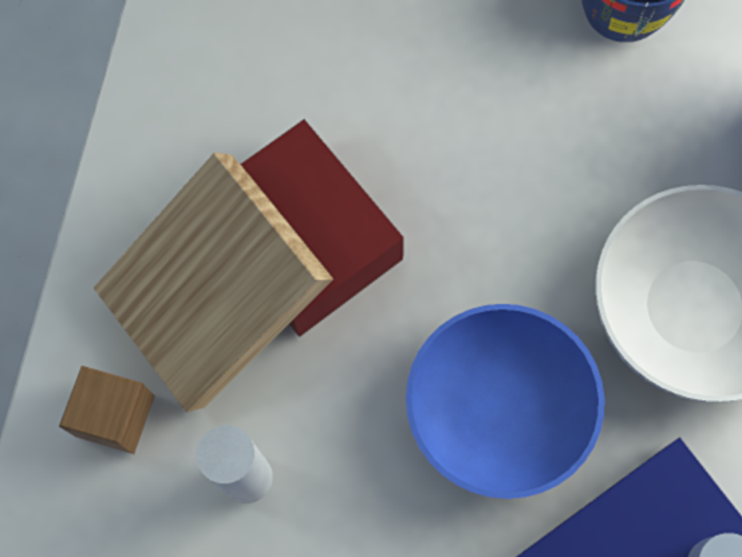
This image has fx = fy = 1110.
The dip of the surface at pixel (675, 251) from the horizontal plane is 23°.
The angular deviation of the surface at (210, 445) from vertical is 90°.
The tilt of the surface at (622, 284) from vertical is 59°.
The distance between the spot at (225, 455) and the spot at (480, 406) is 146 millimetres.
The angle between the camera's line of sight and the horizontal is 72°.
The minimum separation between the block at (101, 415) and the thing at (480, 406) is 131 millimetres.
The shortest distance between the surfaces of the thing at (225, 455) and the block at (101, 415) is 47 millimetres.
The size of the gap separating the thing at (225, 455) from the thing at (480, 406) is 73 millimetres.
